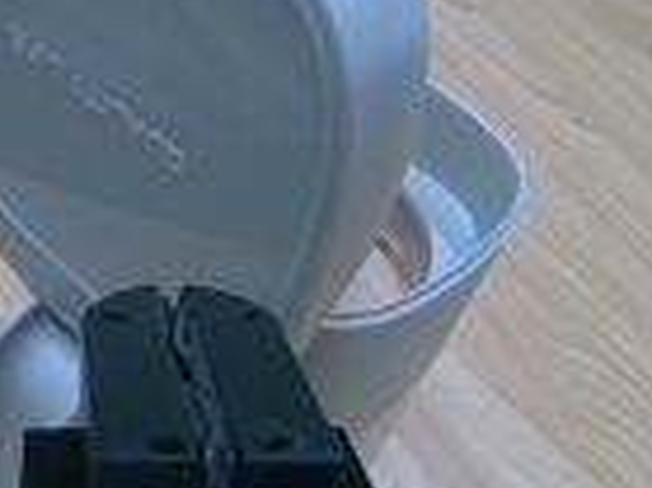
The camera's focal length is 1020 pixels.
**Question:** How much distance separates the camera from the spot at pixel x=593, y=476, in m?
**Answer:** Around 0.299 m

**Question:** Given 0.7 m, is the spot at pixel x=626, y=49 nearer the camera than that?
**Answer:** Yes

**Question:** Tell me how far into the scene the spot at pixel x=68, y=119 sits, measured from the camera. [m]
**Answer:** Around 0.141 m

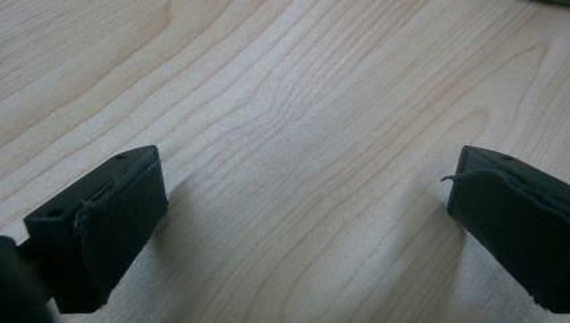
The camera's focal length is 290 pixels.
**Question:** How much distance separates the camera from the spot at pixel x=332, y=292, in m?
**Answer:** Around 0.088 m

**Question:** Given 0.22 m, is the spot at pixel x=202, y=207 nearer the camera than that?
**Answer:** Yes

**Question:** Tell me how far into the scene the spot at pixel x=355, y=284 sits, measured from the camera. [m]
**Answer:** Around 0.089 m

